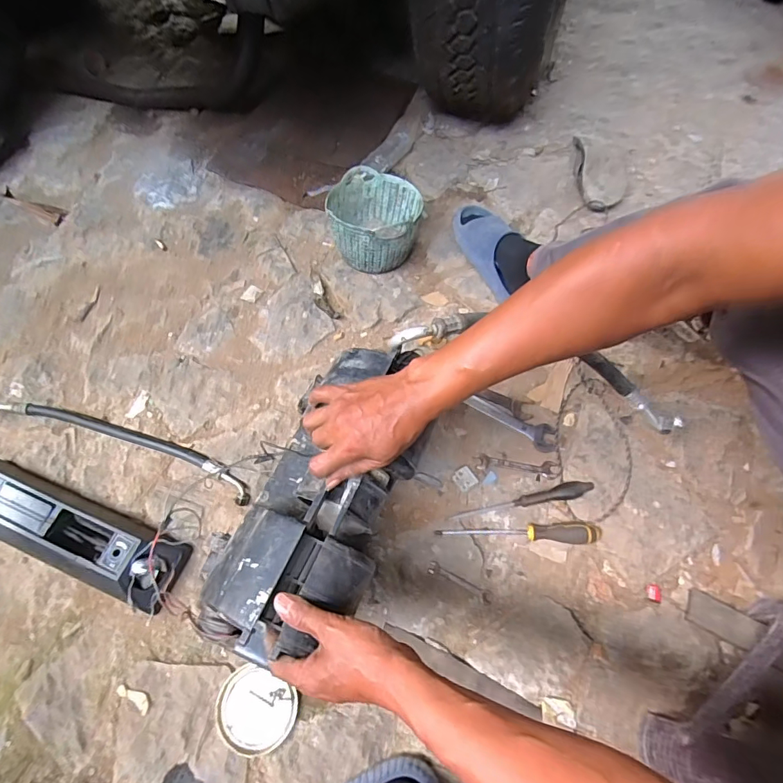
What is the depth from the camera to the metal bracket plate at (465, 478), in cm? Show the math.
Edges: (457, 469), (472, 488)
Physical span parallel to the image plane ≈ 4.0 cm
Span in the image = √((472 - 457)² + (488 - 469)²) = 24 px
Focal length ≈ 460 px
Depth = focal length · physical span / span in the image = 460 · 4.0 / 24 = 76.7 cm
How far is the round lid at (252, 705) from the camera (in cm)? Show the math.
Edges: (250, 663), (250, 758)
Physical span parallel to the image plane ≈ 12.7 cm
Span in the image = 758 - 663 = 95 px
Depth = focal length · physical span / span in the image = 460 · 12.7 / 95 = 61.5 cm
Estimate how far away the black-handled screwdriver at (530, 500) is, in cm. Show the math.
Edges: (452, 515), (585, 494)
Physical span parallel to the image plane ≈ 21.9 cm
Span in the image = √((585 - 452)² + (515 - 494)²) = 135 px
Depth = focal length · physical span / span in the image = 460 · 21.9 / 135 = 74.6 cm
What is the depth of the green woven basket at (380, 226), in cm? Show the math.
Edges: (370, 166), (370, 274)
Physical span parallel to the image plane ≈ 22.3 cm
Span in the image = 274 - 166 = 108 px
Depth = focal length · physical span / span in the image = 460 · 22.3 / 108 = 95.0 cm
